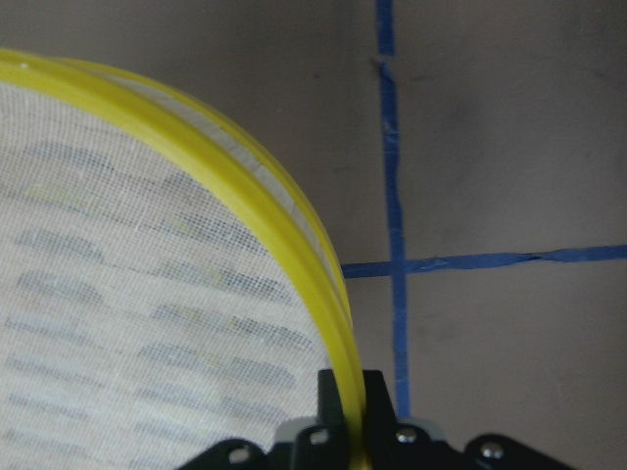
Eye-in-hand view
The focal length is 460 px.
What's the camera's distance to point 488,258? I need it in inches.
12.0 in
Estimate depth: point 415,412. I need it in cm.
33.3 cm
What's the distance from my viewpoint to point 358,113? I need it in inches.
11.2 in
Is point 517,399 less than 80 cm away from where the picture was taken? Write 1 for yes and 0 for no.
1
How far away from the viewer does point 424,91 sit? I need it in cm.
28.0 cm
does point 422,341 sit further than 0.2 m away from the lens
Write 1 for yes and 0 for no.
1
